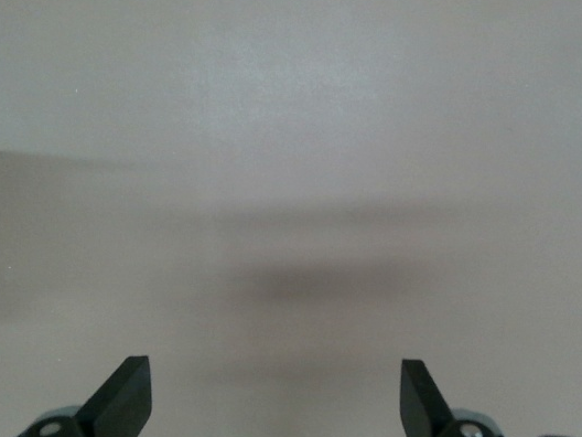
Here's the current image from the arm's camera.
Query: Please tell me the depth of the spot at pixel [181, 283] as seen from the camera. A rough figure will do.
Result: Roughly 22 inches
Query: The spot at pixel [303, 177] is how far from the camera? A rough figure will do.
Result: Roughly 21 inches
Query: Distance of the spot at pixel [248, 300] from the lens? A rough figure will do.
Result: Roughly 22 inches
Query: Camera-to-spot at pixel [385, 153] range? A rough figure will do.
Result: Roughly 21 inches
